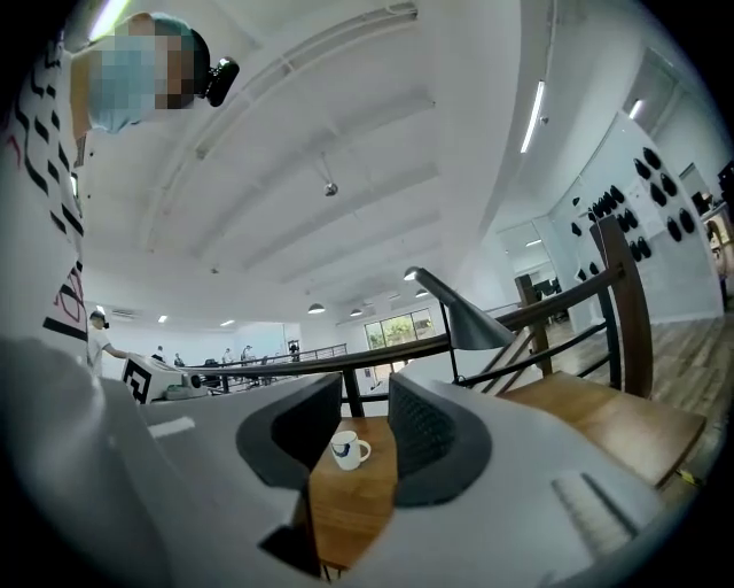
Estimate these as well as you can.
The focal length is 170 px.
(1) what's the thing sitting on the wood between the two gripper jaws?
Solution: a white mug
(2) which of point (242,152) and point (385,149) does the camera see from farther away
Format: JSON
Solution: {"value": "point (385,149)"}
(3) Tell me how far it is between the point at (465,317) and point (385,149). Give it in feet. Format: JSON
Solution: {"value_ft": 10.4}
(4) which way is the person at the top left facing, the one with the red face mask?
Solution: The face mask on the person at the top left is light blue, not red, and they're facing right.
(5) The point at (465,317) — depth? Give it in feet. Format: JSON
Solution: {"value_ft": 1.4}
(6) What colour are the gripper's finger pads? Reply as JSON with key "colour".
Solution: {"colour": "black"}
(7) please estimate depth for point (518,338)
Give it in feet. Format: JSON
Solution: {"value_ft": 5.5}
